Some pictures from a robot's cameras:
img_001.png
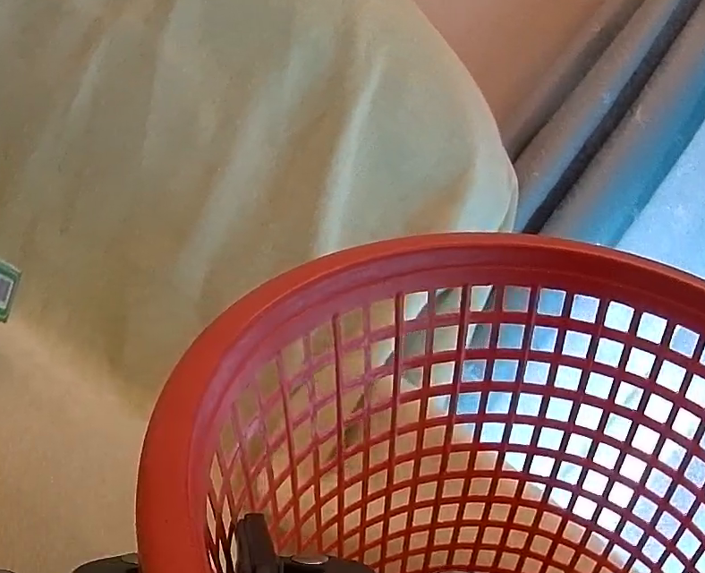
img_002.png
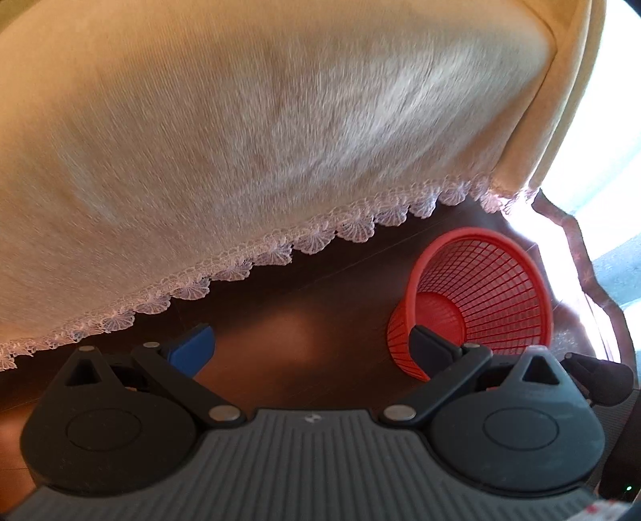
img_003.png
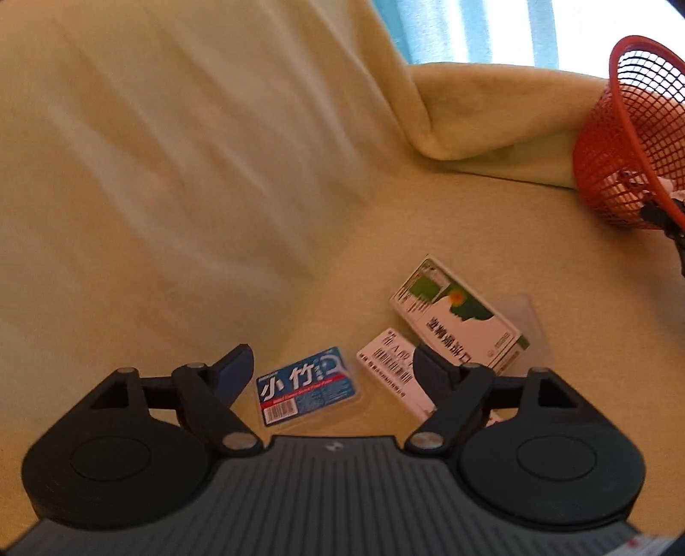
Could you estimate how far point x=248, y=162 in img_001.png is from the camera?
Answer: 53.3 cm
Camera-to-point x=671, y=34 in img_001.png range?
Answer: 89.0 cm
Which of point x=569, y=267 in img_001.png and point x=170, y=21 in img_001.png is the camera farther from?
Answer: point x=170, y=21 in img_001.png
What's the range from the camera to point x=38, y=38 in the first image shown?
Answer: 44.9 cm
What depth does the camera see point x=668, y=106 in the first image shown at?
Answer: 82.7 cm
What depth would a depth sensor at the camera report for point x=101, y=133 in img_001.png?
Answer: 48.3 cm
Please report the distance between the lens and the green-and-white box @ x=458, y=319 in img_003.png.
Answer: 22.3 cm
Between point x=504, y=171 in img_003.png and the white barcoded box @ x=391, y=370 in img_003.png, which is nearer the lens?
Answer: the white barcoded box @ x=391, y=370 in img_003.png
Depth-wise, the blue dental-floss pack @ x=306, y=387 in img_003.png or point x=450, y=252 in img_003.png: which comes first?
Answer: the blue dental-floss pack @ x=306, y=387 in img_003.png
